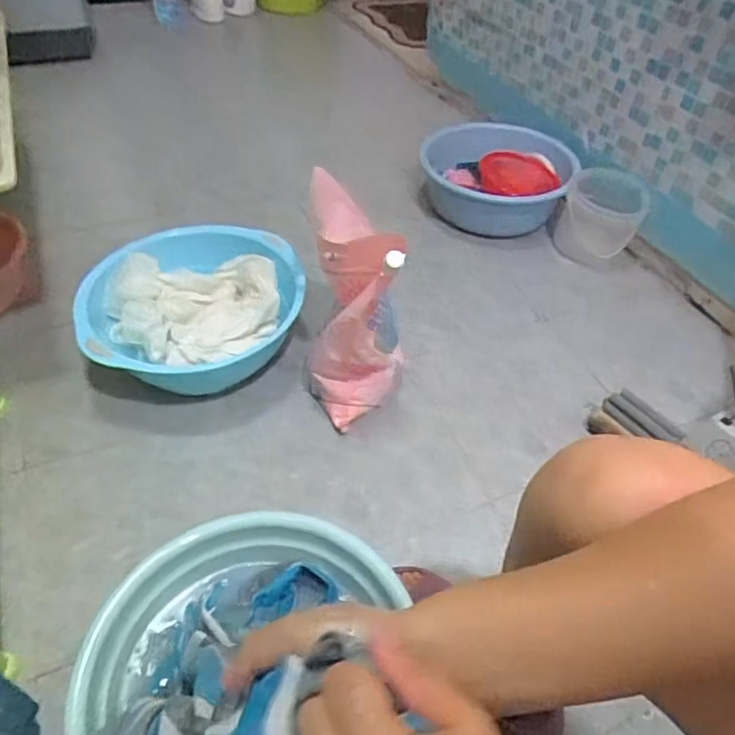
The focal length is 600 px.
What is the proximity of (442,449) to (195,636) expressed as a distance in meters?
0.453

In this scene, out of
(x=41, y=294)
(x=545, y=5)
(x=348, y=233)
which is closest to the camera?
(x=348, y=233)

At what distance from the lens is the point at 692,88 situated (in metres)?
1.106

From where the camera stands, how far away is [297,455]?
35.97 inches

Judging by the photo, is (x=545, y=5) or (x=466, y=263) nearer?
(x=466, y=263)

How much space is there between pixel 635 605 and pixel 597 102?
1.338 meters

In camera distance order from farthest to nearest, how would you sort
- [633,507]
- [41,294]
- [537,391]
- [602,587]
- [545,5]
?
[545,5] > [41,294] > [537,391] > [633,507] > [602,587]

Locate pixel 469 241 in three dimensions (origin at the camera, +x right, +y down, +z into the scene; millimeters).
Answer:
(231, -287, 1372)

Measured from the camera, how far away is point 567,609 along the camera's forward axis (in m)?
0.277

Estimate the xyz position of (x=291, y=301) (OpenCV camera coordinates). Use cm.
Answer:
(-13.5, -11.6, 106.1)

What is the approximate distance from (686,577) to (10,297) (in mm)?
1187

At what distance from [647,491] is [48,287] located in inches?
45.75

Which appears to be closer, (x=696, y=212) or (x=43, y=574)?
(x=43, y=574)

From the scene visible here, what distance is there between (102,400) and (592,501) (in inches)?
32.46

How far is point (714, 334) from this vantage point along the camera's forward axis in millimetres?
1150

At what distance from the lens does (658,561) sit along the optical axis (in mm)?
277

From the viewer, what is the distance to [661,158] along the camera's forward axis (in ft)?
3.904

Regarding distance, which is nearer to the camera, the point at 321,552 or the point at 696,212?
the point at 321,552

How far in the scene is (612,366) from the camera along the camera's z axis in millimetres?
1080

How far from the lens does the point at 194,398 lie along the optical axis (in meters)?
0.987

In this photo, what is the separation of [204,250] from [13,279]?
359mm

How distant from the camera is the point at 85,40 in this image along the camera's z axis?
2.319 m

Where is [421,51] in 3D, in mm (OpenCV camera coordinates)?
(190, -1119, 2133)
